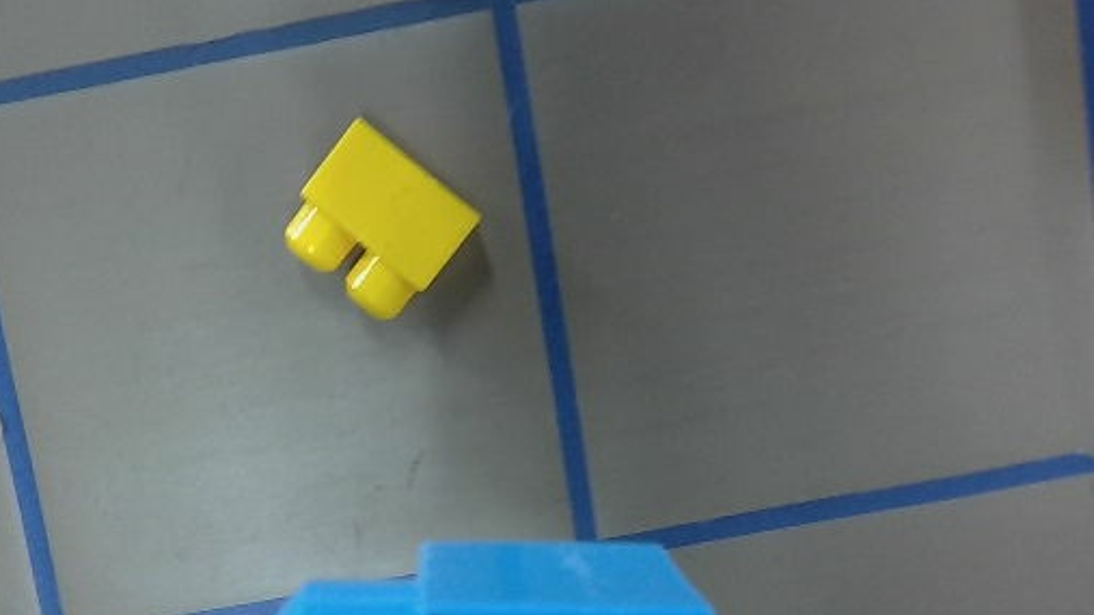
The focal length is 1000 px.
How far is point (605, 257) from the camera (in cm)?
43.8
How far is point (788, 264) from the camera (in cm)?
43.8
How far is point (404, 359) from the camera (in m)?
0.442
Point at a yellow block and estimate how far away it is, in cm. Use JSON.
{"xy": [367, 195], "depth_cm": 41.1}
